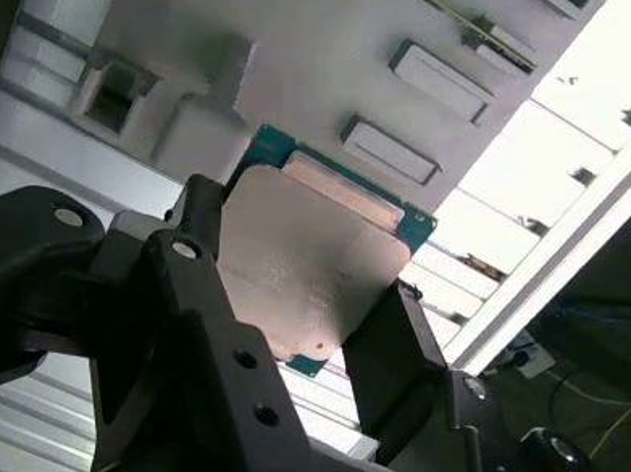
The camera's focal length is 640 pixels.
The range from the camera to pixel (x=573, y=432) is 63.7 in.
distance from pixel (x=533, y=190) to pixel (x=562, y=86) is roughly 2.5 in
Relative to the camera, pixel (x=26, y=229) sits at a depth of 3.6 in.
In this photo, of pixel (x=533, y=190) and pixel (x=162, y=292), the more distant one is pixel (x=533, y=190).
